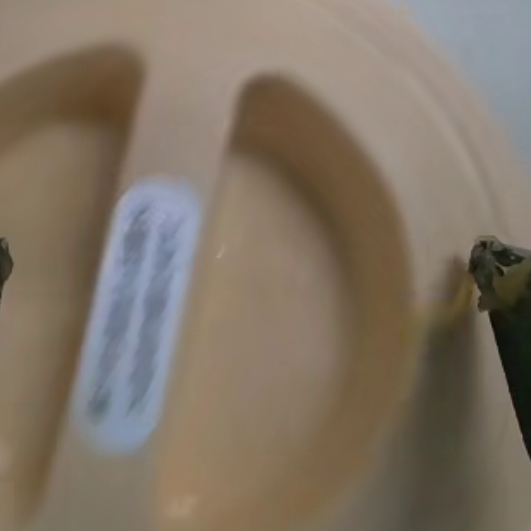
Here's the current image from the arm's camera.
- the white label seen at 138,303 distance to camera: 9.2 centimetres
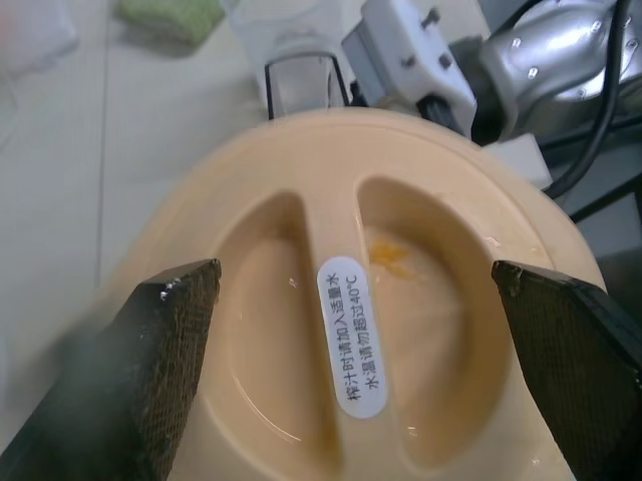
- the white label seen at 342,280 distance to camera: 10.0 centimetres
